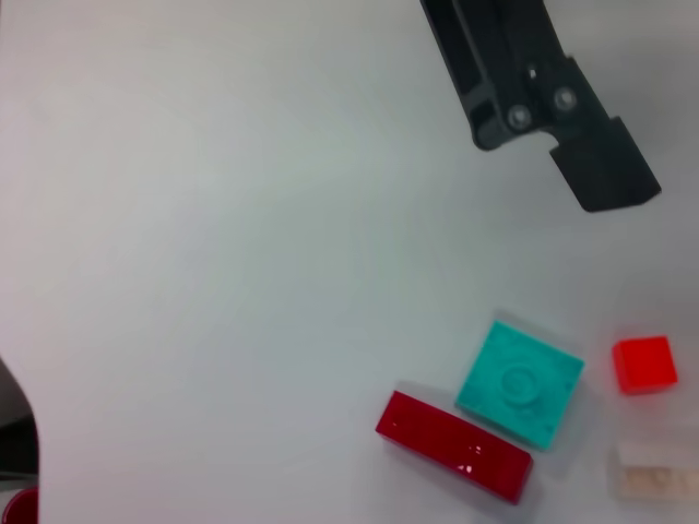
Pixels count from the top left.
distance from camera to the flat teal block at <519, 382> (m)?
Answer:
0.215 m or so.
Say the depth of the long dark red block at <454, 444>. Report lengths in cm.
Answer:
It's roughly 21.0 cm from the lens.
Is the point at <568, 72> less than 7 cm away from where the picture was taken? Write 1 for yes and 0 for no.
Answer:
0
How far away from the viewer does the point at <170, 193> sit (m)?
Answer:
Somewhere near 0.265 m.
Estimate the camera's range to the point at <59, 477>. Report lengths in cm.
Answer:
Maybe 22.6 cm.
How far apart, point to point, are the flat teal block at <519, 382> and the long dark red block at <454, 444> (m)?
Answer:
Just about 0.029 m.
